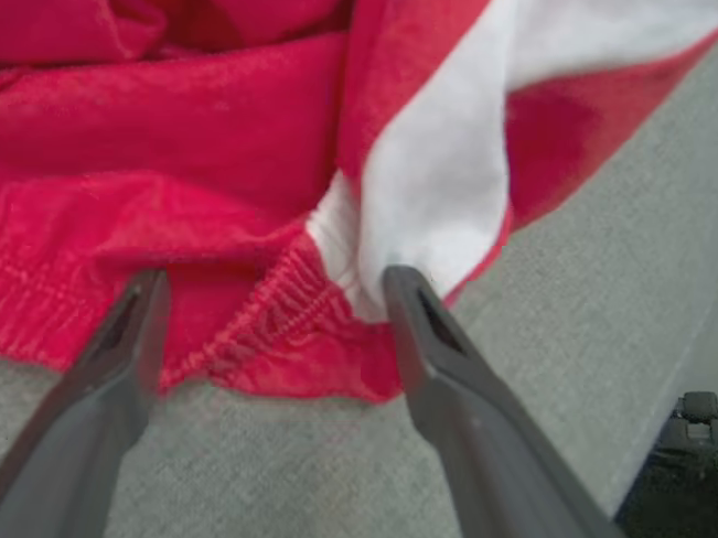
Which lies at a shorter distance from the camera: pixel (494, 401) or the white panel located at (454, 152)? Pixel (494, 401)
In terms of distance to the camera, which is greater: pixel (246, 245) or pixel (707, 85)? Pixel (707, 85)
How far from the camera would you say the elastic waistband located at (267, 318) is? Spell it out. Eleven centimetres
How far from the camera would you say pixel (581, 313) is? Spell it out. Sixteen centimetres
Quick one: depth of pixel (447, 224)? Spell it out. Eleven centimetres
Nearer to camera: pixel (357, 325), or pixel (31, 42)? Pixel (31, 42)
